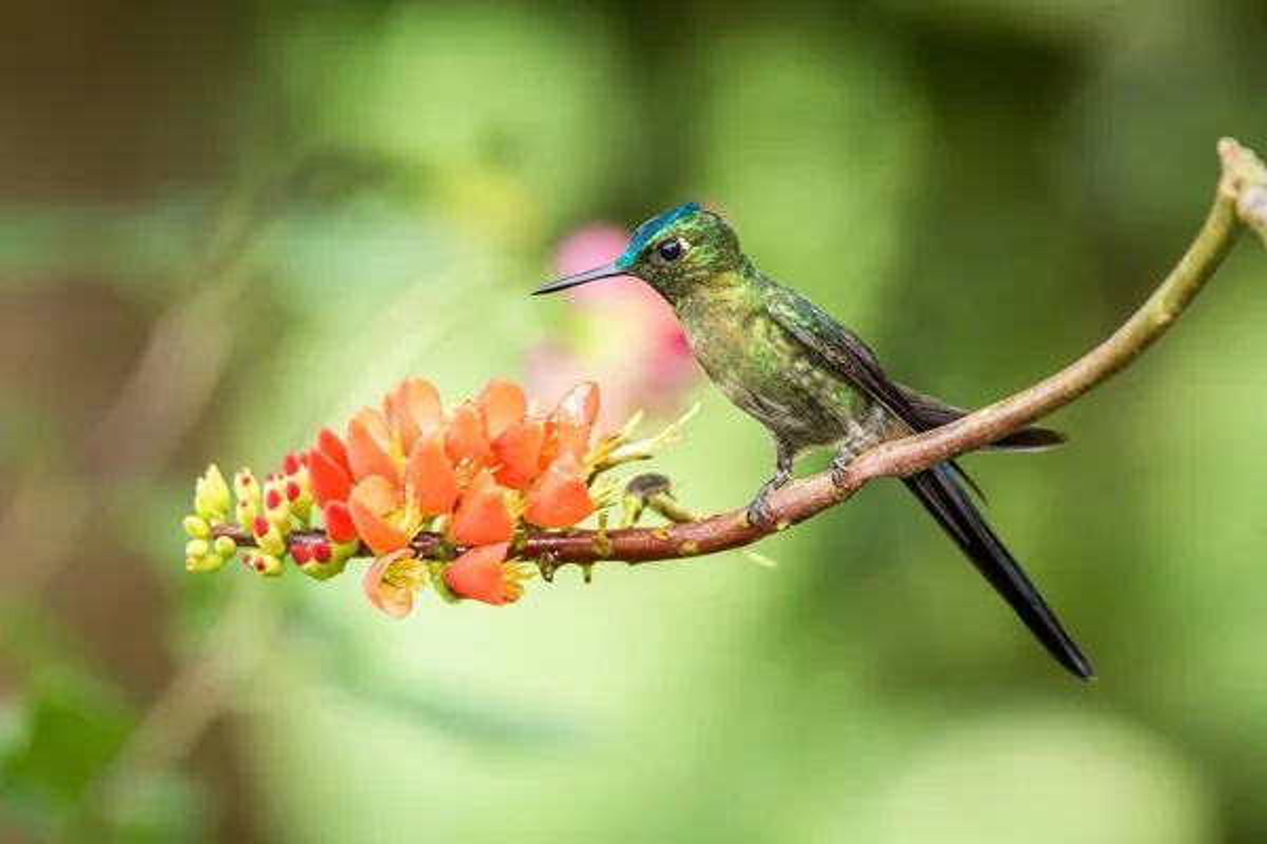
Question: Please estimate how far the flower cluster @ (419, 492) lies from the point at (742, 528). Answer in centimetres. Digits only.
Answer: 5.3

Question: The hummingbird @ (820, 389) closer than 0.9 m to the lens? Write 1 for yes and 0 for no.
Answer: 1

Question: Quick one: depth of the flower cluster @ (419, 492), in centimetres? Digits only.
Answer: 37.9

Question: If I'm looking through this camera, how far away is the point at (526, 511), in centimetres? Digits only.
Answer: 38.4

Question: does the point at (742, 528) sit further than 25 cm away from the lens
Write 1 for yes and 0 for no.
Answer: 1

